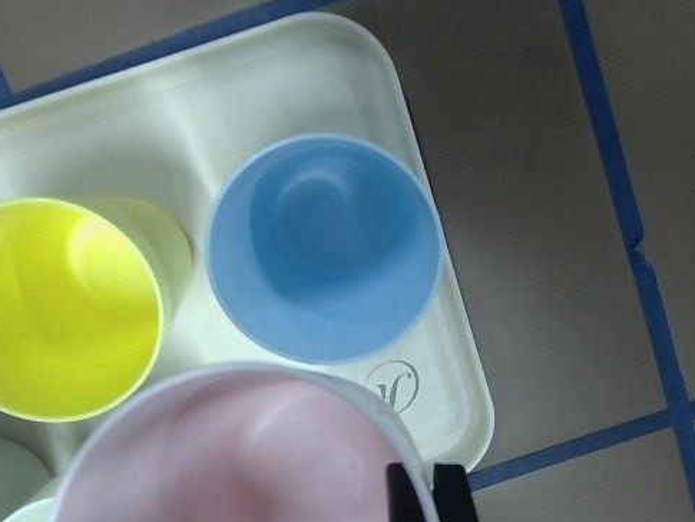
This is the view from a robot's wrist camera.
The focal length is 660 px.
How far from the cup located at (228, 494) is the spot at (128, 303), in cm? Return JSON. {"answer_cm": 11.6}
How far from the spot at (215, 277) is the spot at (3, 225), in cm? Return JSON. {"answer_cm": 8.0}
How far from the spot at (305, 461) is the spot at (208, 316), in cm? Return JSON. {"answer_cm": 10.8}
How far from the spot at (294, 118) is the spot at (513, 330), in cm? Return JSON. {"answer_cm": 13.5}
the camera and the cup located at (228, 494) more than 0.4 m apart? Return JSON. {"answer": false}
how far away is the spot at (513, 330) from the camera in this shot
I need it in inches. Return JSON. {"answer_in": 11.8}
